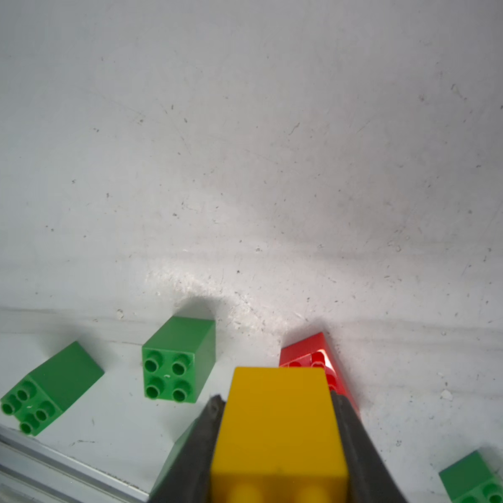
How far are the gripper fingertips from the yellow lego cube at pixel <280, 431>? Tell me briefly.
2.4 centimetres.
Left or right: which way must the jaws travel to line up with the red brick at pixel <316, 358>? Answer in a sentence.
The answer is right.
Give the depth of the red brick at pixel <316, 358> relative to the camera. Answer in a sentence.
I'd say 17.4 centimetres.
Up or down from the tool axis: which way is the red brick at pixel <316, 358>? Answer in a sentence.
Move down.
